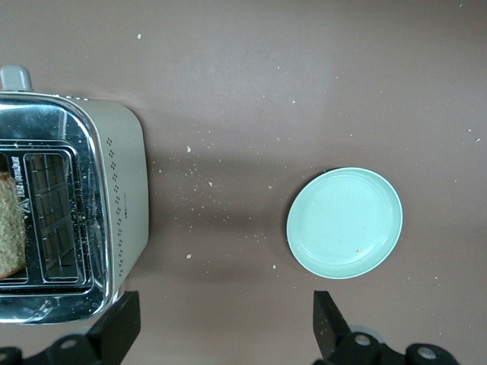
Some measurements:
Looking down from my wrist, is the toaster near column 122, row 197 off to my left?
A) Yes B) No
A
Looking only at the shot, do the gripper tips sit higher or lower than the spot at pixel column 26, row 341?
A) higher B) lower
A
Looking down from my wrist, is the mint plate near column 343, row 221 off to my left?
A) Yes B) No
B
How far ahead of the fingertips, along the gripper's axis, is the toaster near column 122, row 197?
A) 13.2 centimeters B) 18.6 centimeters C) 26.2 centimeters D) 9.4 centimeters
B
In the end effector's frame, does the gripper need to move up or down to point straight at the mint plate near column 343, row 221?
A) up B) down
B
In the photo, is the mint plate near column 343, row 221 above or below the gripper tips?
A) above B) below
A
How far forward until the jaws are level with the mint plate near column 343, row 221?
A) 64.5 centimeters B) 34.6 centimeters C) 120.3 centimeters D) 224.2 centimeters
B
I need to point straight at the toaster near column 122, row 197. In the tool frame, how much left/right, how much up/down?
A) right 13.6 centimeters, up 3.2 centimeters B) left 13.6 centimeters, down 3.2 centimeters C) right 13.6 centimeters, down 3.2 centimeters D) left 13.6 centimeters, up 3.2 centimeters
D
